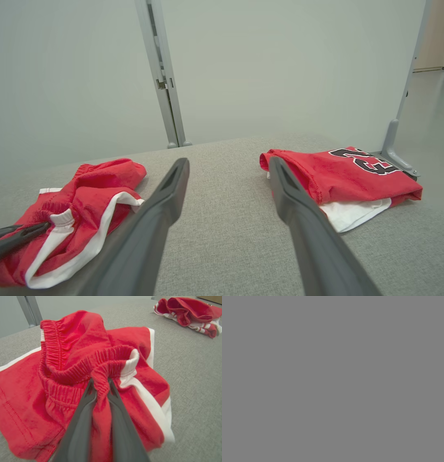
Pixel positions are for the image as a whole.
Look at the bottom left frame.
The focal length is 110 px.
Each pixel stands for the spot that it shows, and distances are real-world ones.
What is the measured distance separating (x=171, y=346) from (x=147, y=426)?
201 millimetres

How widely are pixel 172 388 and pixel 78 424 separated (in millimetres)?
149

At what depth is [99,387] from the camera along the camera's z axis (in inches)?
3.21

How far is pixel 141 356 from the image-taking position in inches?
4.75

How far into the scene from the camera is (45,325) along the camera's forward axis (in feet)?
0.443

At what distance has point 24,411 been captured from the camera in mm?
105

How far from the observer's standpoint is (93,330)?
4.48 inches

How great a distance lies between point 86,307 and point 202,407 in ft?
2.465

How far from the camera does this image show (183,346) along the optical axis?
0.240 metres

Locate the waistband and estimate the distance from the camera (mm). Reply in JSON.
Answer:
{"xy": [79, 370], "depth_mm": 94}

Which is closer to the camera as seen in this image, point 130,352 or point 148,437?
point 148,437

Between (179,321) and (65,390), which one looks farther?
(179,321)

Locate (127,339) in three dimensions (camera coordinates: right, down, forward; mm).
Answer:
(16, -40, 115)

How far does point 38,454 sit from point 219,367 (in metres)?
0.304

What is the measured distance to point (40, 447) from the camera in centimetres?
8.9

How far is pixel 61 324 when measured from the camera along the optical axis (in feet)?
0.482

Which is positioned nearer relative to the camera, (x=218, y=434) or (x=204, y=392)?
(x=218, y=434)

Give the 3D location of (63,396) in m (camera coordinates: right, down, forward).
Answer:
(-0.041, 0.015, 0.094)
